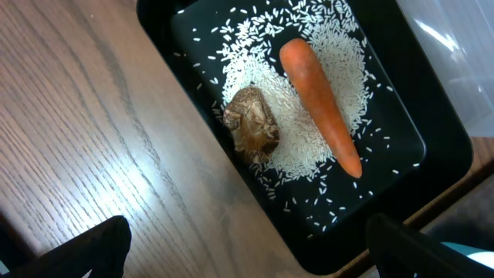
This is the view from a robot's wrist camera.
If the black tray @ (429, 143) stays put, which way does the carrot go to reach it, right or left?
right
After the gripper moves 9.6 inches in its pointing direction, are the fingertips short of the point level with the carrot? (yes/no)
No.
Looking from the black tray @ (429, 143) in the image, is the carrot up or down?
up
